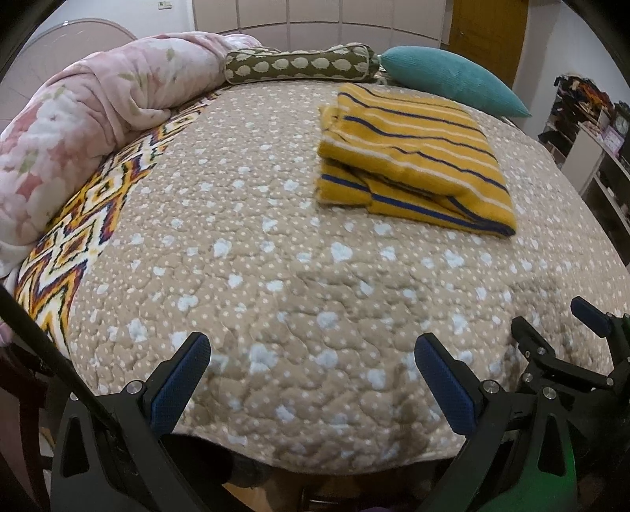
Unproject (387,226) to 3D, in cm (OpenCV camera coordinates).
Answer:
(6.5, -3.2, 20.2)

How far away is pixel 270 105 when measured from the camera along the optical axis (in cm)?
39.5

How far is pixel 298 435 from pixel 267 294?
0.096 metres

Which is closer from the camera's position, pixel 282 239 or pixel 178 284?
pixel 178 284

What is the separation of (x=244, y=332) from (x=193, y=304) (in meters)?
0.044

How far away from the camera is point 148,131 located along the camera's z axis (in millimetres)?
401

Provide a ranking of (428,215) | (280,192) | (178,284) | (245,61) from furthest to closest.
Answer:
(245,61) → (280,192) → (428,215) → (178,284)

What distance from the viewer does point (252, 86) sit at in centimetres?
50.3

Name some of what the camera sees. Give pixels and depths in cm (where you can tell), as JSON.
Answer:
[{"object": "bed", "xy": [276, 276], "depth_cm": 17.4}, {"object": "pink blanket", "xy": [91, 118]}]

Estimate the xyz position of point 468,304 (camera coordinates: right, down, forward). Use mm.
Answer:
(119, 31, 156)

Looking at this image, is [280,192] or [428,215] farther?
[280,192]

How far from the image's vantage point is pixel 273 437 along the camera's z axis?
117 millimetres

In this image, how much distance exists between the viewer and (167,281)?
0.534ft

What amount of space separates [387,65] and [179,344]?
2.139 feet

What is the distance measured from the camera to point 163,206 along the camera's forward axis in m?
0.226

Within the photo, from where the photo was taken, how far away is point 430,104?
23.3 centimetres

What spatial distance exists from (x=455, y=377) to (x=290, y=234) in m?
0.161

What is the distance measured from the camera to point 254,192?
0.771 ft
